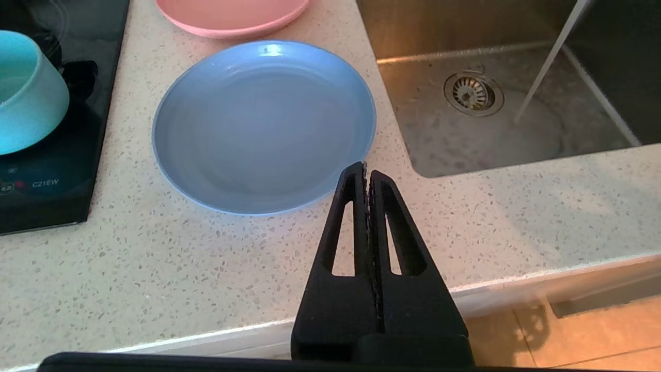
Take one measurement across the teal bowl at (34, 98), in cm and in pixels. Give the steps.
Physical size: about 8.6 cm
Edge pixels: (34, 41), (34, 143)
Size in the image = 143 - 41 = 102 px
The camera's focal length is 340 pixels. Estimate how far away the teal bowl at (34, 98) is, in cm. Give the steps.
Depth = focal length * physical size / size in the image = 340 * 8.6 / 102 = 28.7 cm
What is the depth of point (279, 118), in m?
0.33
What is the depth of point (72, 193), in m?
0.28
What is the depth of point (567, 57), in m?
0.69
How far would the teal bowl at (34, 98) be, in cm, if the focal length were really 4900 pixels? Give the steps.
Depth = focal length * physical size / size in the image = 4900 * 8.6 / 102 = 413.1 cm
